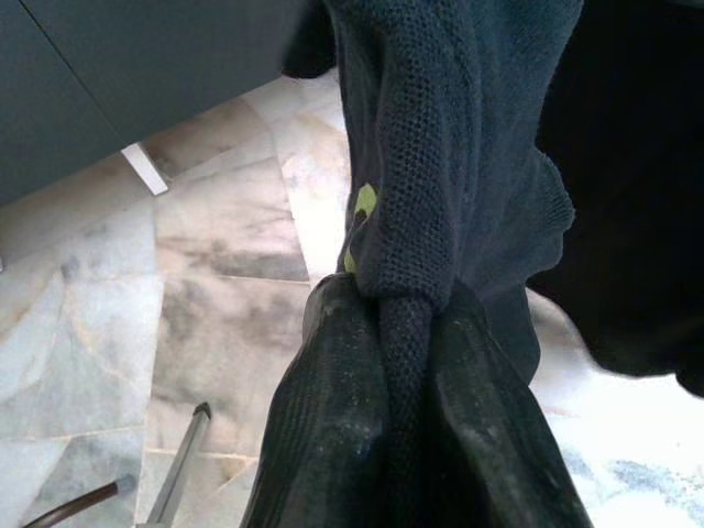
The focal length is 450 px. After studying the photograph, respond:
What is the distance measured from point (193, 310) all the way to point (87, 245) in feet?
1.016

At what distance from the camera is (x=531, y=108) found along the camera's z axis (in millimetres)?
102

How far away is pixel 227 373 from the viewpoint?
80.9cm

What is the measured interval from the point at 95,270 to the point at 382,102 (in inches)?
40.68

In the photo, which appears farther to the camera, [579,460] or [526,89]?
[579,460]

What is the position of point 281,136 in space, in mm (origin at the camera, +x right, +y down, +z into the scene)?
(-175, -294, 1049)

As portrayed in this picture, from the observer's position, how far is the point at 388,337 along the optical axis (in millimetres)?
64

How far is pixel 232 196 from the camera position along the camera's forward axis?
98.5 centimetres

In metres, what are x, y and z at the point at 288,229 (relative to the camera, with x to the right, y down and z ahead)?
(-0.140, -0.067, 0.936)

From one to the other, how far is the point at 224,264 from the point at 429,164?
35.16 inches

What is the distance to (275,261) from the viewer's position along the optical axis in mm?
904

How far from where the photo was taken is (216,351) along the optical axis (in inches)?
32.70

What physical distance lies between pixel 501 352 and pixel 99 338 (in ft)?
3.188

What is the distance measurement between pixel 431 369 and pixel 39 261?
3.739ft

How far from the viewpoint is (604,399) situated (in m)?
0.724

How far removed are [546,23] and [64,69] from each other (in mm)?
781

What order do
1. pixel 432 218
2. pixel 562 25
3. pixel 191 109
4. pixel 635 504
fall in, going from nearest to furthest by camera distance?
1. pixel 432 218
2. pixel 562 25
3. pixel 635 504
4. pixel 191 109

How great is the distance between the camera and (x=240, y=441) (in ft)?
2.459

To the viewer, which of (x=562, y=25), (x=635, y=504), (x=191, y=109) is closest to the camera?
(x=562, y=25)

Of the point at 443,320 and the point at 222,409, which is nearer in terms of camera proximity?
the point at 443,320

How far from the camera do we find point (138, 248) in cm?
94.9

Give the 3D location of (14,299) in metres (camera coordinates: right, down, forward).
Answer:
(-0.715, 0.082, 0.926)

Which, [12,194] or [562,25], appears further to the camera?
[12,194]
